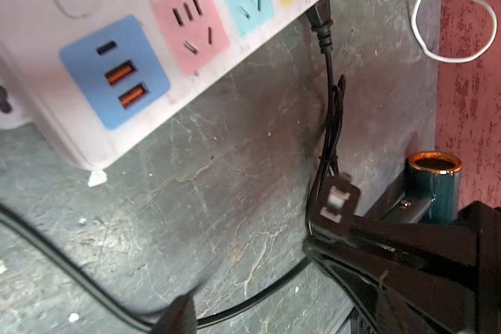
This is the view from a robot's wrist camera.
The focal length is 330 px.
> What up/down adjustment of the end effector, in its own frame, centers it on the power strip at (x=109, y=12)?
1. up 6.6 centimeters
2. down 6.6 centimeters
1.
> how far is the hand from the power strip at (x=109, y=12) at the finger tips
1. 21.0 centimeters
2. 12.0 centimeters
2.
